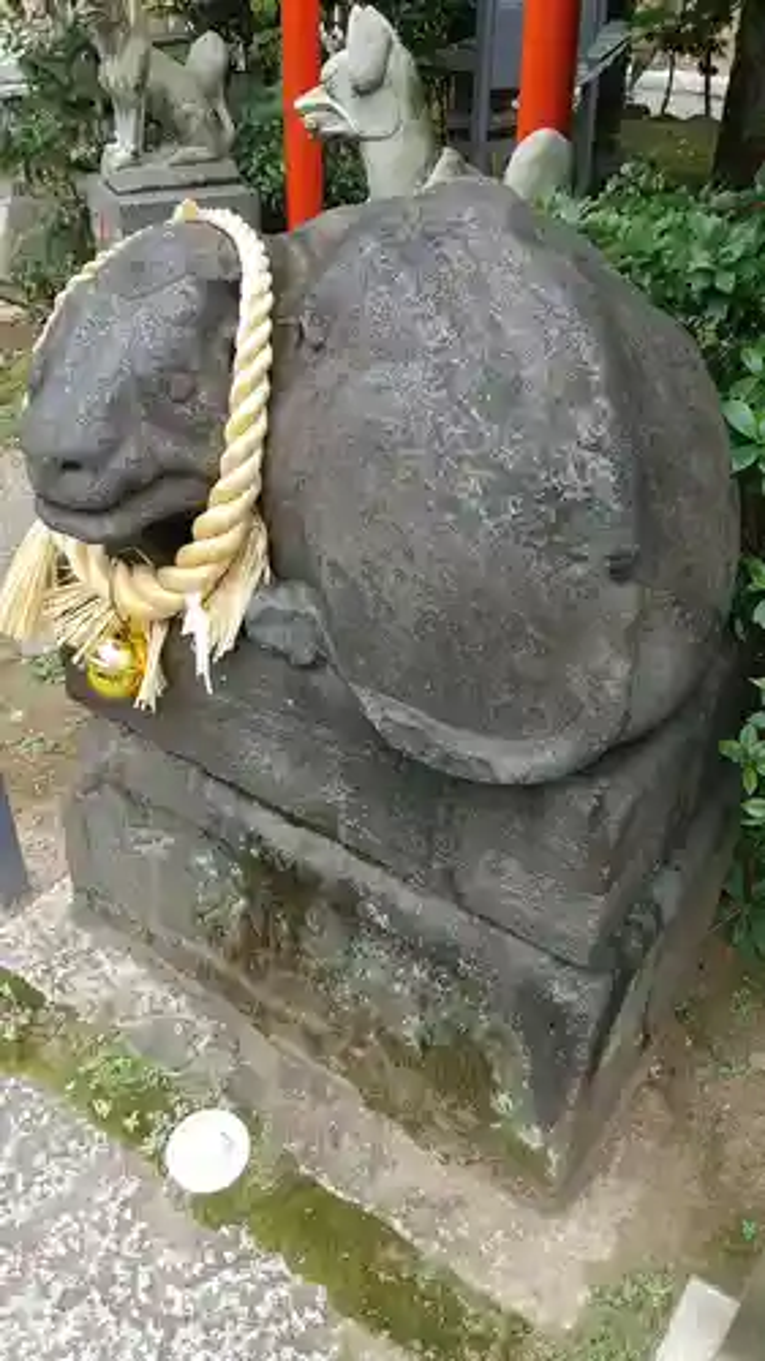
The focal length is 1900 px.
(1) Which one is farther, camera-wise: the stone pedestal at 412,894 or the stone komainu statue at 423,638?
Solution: the stone pedestal
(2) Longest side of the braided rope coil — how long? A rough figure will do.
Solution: 0.4 m
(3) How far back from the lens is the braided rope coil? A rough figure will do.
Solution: 1.6 m
